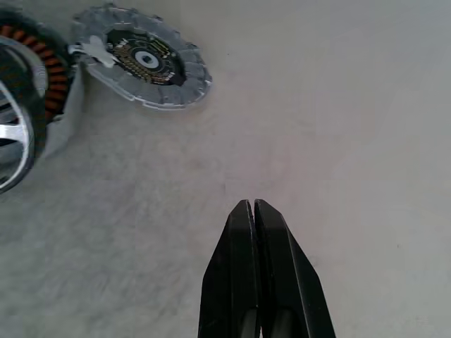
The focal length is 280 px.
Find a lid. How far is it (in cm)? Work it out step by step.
Position in the image: (127, 48)
Edge pixels: (79, 14), (201, 98)
Size in the image = sqrt((201 - 79)^2 + (98 - 14)^2) = 148 px
True size: about 8.8 cm
Distance from the camera = focal length * true size / size in the image = 280 * 8.8 / 148 = 16.6 cm
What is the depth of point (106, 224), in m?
0.150
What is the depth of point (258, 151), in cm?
20.3
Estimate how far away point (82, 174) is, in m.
0.156
